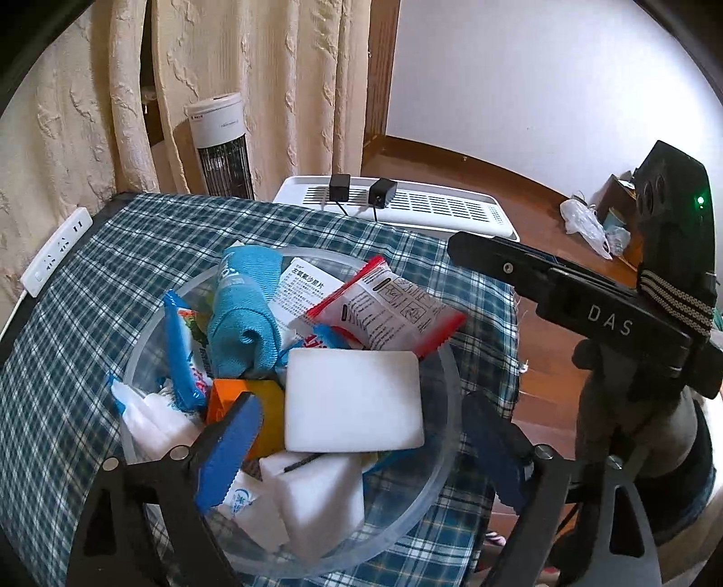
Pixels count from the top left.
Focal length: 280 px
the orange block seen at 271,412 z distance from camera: 0.126 meters
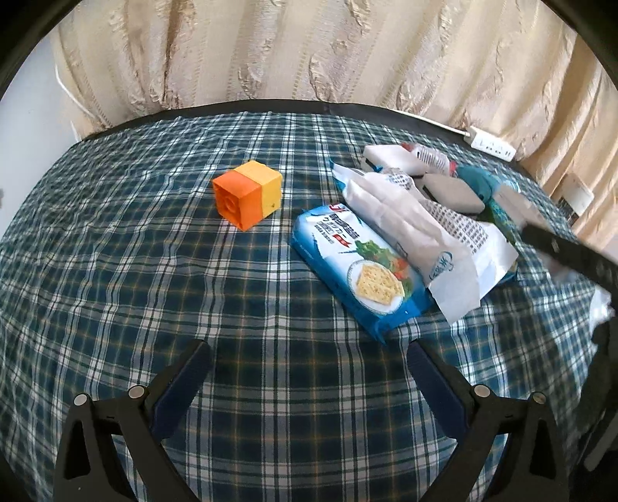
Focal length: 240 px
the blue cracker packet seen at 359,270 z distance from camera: 0.124 meters
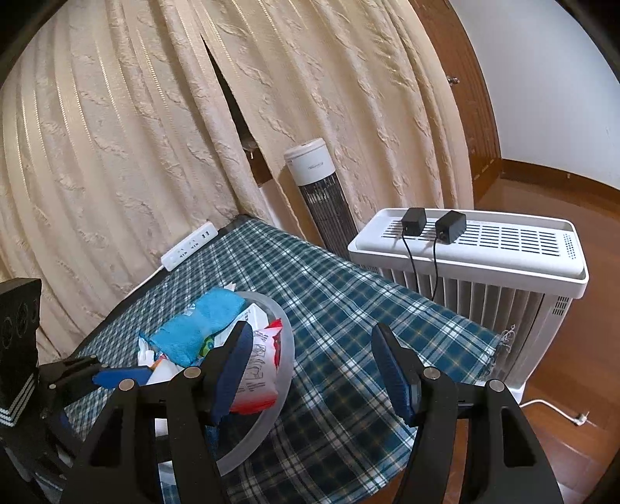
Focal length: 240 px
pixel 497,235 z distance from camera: 0.377 meters
